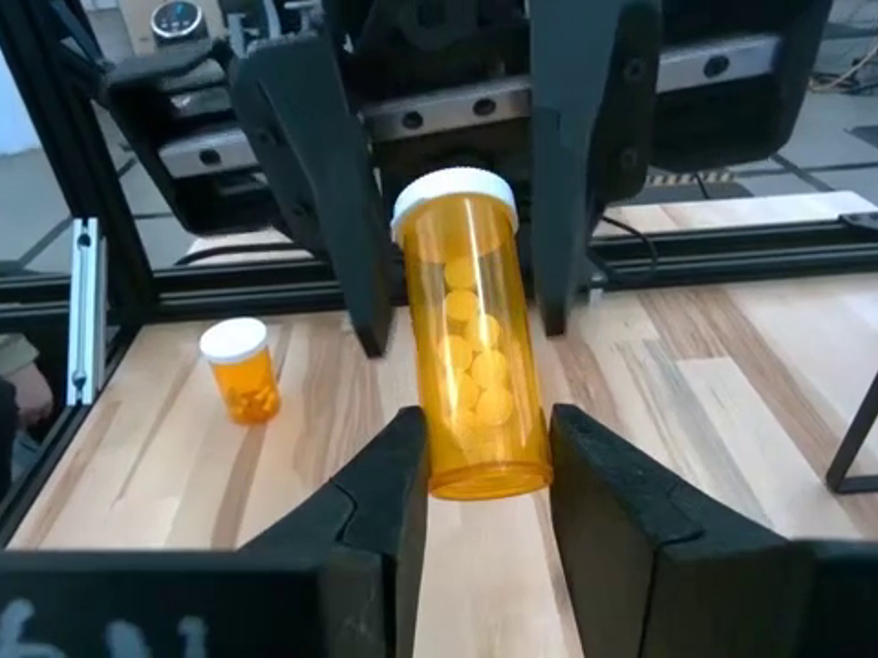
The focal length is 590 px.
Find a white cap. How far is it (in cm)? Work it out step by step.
Location: (231, 340)
Opposite edges: (200, 340), (266, 340)
Span in pixels = 266 - 200 = 66 px
Real span ≈ 4.6 cm
Depth = focal length * real span / span in pixels = 590 * 4.6 / 66 = 41.1 cm
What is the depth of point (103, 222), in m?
0.48
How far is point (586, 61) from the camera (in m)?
0.13
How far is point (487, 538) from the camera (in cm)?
34.0
